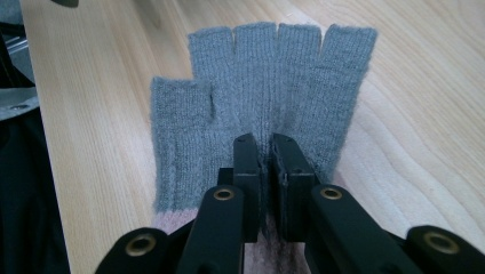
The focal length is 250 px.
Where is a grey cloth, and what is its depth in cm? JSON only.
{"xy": [275, 85], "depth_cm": 12.0}
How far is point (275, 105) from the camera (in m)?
0.119
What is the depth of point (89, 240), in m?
0.174
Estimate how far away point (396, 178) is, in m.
0.162
